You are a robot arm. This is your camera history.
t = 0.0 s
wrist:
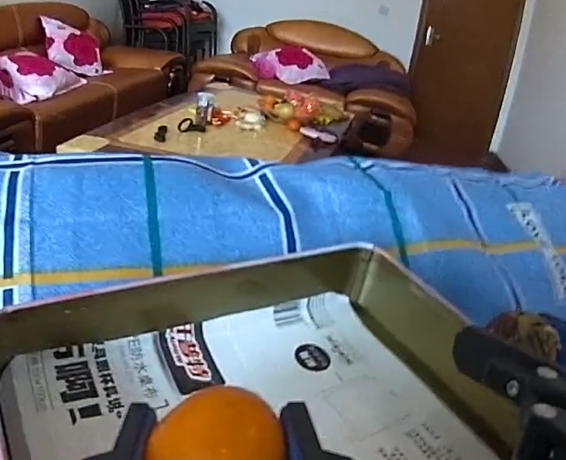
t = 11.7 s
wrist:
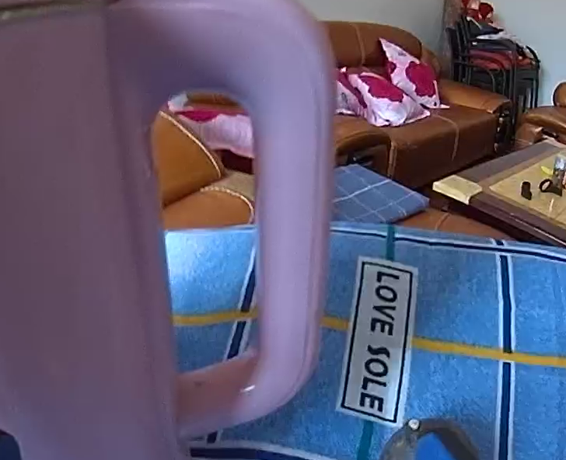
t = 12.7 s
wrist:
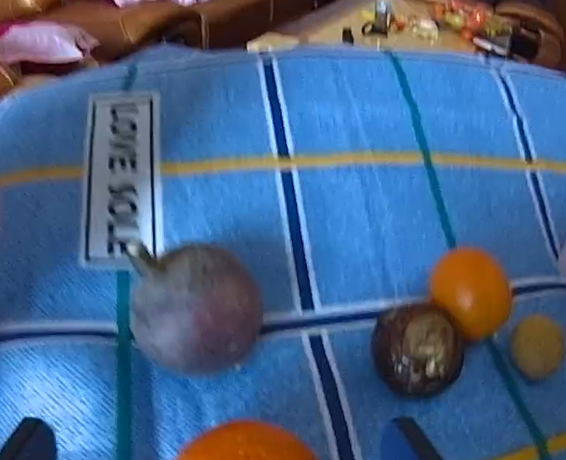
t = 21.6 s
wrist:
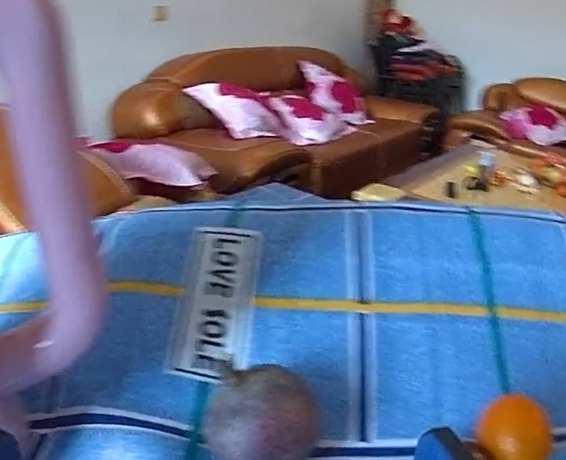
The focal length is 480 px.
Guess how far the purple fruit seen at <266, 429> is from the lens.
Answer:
6.4 inches
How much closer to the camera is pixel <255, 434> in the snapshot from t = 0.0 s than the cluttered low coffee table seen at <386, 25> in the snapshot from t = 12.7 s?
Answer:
59.4 inches
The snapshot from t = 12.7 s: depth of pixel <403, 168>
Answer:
9.5 inches
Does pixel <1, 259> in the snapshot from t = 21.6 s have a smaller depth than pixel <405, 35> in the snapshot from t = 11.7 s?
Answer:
Yes
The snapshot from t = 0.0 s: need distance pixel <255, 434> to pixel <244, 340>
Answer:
5.4 inches
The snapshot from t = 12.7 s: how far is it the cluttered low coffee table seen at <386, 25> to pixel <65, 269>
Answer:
66.3 inches
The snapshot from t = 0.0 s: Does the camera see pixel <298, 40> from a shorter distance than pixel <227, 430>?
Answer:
No
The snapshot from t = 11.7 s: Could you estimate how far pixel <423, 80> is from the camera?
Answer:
111.0 inches
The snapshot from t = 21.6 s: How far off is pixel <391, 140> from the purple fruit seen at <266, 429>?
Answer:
105.6 inches
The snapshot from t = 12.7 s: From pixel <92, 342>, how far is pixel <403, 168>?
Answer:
6.7 inches
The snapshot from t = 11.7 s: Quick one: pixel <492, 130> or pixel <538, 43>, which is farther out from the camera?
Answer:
Pixel <538, 43>
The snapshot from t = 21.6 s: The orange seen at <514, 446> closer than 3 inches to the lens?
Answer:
No
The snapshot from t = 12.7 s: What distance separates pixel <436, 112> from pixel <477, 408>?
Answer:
6.5 inches
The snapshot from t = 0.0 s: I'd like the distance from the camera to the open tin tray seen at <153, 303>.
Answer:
8.0 inches
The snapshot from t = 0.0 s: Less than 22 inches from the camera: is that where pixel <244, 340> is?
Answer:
Yes
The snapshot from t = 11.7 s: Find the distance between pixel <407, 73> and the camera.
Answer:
108.7 inches
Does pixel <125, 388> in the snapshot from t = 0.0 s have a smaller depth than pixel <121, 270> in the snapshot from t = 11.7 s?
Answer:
No
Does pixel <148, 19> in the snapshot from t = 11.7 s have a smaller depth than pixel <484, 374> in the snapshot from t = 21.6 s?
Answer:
Yes
